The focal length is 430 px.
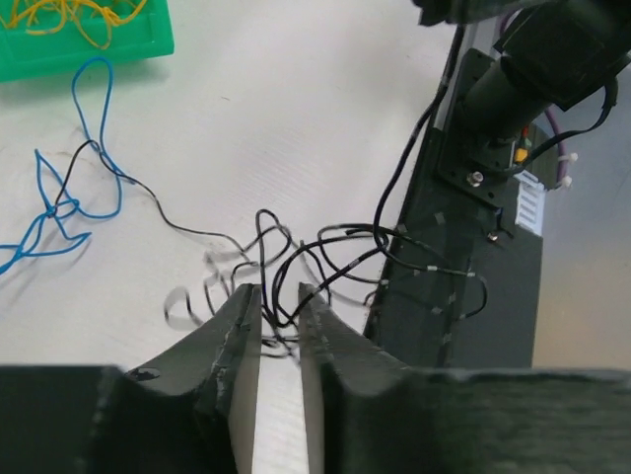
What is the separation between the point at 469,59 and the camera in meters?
0.48

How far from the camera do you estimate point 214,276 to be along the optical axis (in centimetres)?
27.6

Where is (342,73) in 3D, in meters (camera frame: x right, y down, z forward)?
(0.024, -0.151, 0.402)

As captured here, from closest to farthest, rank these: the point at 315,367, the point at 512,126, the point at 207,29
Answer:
the point at 315,367, the point at 207,29, the point at 512,126

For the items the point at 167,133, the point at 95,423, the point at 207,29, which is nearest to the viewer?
the point at 95,423

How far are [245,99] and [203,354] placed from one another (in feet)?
0.98

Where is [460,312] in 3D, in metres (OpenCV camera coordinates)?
(0.110, 0.058, 0.334)

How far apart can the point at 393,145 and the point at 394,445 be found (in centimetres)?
37.1

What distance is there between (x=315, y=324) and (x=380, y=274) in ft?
0.75

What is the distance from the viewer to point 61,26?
0.26 metres

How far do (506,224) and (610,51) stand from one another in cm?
14.8

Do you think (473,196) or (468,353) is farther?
(473,196)

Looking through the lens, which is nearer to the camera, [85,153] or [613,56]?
[85,153]

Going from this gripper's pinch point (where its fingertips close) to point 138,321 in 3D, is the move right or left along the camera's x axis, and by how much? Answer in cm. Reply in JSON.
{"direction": "left", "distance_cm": 9.3}

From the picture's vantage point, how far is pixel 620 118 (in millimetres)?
539

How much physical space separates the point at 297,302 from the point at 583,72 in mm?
276

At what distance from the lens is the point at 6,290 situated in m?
0.23

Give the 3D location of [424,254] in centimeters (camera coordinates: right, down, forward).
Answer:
(8.5, 1.4, 34.7)

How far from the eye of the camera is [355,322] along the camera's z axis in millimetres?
301

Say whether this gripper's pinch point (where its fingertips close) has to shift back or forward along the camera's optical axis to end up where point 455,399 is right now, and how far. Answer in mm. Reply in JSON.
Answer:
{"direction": "back", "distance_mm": 116}

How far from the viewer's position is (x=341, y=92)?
0.39 metres

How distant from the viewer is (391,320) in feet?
1.01

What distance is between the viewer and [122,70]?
1.040 ft

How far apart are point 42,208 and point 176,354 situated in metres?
0.23

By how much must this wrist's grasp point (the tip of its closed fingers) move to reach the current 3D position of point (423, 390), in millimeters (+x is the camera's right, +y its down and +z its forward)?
(21, -9, -116)

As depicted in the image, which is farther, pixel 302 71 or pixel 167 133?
pixel 302 71

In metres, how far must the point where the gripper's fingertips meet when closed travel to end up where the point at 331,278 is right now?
0.16
